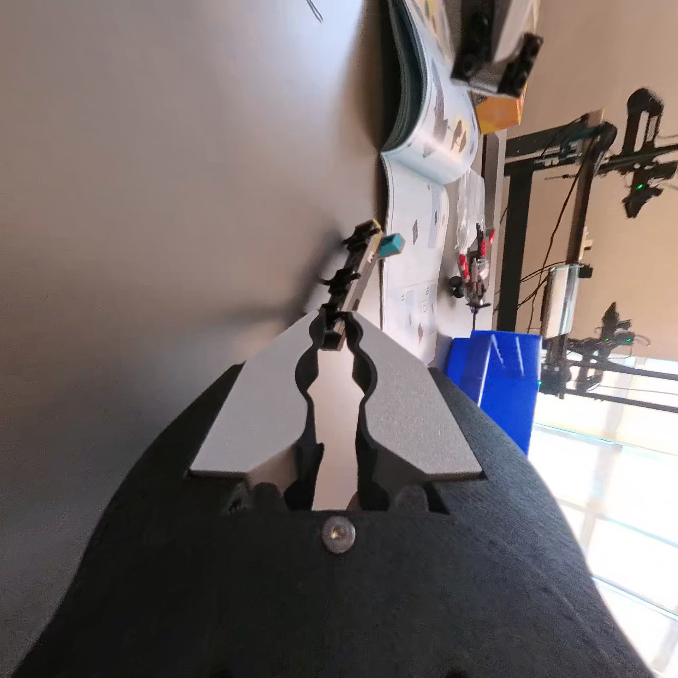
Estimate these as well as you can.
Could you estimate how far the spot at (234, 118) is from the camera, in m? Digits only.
0.117
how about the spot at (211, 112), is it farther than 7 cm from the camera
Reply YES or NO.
YES.
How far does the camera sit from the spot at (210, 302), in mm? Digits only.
118
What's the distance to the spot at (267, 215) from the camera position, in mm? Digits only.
136
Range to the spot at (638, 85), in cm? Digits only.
167.0
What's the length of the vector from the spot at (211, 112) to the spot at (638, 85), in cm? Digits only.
276.6
